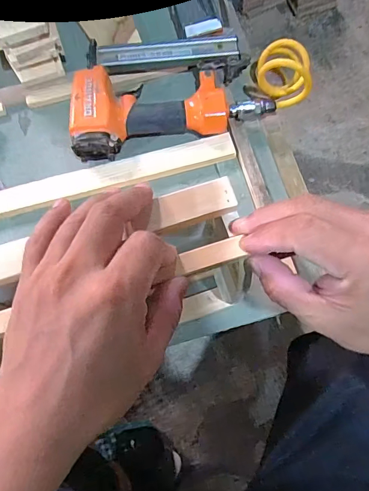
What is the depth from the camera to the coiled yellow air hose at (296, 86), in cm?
48.4
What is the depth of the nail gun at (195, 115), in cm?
50.4
